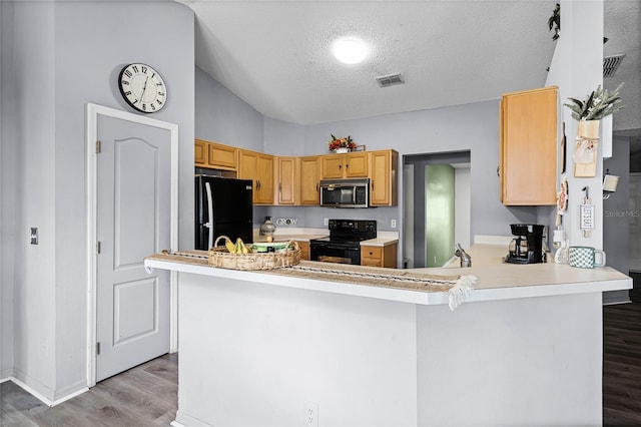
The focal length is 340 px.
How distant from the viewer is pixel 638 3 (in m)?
2.38

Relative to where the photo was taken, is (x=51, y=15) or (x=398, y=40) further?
(x=398, y=40)

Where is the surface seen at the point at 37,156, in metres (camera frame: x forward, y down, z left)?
(2.40, -0.40, 1.98)

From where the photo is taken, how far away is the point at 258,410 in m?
1.72

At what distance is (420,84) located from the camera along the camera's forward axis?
4020 millimetres

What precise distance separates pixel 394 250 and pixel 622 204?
344 centimetres

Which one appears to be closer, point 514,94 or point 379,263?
point 514,94

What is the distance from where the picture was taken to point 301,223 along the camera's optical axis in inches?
219

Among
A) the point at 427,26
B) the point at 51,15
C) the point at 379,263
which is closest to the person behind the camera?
the point at 51,15

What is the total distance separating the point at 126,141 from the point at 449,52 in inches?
119

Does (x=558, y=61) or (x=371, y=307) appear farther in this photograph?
(x=558, y=61)

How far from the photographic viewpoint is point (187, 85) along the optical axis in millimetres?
3158

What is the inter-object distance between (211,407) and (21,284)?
1874 millimetres

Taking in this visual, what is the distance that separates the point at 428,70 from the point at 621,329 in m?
3.59

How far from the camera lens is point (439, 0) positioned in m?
2.71

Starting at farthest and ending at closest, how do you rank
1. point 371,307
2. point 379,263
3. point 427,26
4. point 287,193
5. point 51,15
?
point 287,193
point 379,263
point 427,26
point 51,15
point 371,307

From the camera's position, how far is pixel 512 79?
3662 millimetres

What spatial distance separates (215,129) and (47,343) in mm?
2919

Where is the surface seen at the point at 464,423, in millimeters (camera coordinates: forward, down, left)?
(1374, 841, -576)

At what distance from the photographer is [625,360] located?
119 inches

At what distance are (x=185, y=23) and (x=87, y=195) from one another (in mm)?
1821

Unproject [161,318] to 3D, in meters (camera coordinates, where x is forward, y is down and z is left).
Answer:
(2.95, 0.90, 1.36)

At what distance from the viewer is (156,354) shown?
9.52 feet
